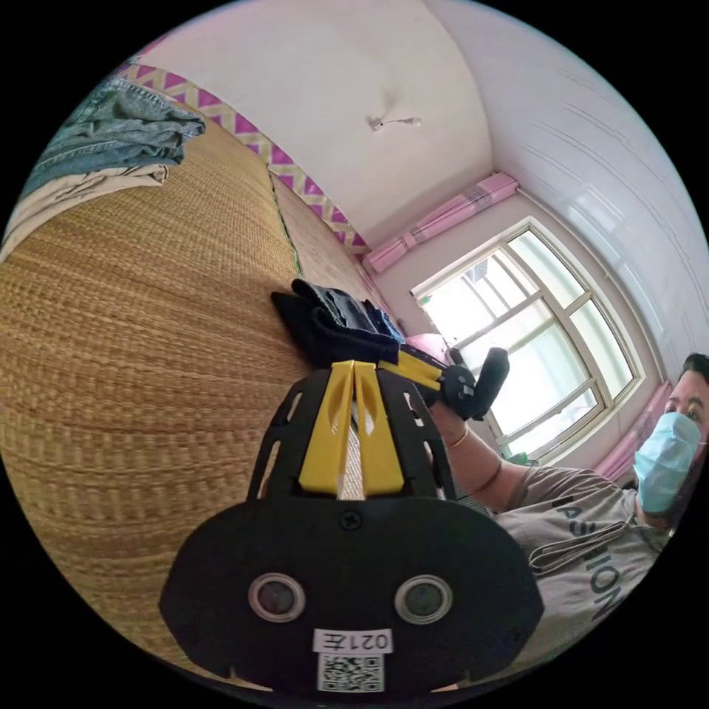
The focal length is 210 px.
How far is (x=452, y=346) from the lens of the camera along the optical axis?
8.435 ft

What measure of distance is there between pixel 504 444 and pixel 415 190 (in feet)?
11.54

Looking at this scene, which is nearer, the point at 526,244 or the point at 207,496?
the point at 207,496

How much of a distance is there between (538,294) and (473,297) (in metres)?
0.94

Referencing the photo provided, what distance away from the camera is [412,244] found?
9.027 feet

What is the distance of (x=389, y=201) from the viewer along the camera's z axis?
242.8cm

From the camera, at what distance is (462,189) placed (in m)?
2.35

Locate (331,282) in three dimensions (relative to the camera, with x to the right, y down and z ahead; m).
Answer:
(-0.130, -0.380, 0.987)

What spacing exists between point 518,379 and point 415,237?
7.877 feet

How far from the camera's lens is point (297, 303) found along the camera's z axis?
44.5cm

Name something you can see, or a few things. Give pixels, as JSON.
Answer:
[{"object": "person", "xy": [591, 517]}]

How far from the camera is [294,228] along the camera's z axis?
3.177 feet

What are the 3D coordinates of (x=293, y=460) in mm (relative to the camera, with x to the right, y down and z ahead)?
(-23, 36, 68)

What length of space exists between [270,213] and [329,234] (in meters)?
1.56

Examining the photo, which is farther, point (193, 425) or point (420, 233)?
point (420, 233)

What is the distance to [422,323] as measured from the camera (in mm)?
2620

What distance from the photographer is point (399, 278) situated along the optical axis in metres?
2.86
